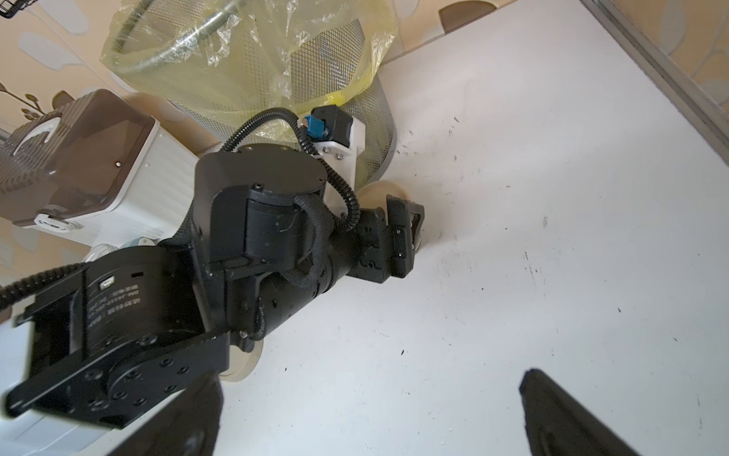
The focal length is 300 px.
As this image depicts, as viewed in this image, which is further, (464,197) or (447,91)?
(447,91)

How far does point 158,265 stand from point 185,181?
0.530 metres

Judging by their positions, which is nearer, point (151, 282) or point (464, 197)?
point (151, 282)

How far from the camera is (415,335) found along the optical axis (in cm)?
34.4

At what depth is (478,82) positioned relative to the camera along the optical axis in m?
0.460

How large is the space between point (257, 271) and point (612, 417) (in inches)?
12.00

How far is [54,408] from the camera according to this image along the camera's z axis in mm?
148

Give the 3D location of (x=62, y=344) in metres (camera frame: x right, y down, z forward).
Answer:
(-0.159, 0.057, 0.163)

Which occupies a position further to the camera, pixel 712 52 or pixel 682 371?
pixel 712 52

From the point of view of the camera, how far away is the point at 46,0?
1.556 ft

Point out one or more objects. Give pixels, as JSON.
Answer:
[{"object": "jar", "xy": [383, 192]}]

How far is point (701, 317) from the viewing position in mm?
253

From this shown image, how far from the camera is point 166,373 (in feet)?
0.513

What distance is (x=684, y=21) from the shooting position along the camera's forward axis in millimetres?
324

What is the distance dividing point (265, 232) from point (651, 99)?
0.458 m

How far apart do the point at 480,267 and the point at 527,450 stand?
160 millimetres

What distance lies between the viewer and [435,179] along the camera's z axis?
1.371ft

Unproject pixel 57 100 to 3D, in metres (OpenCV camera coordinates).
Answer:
(-0.626, -0.244, 0.615)
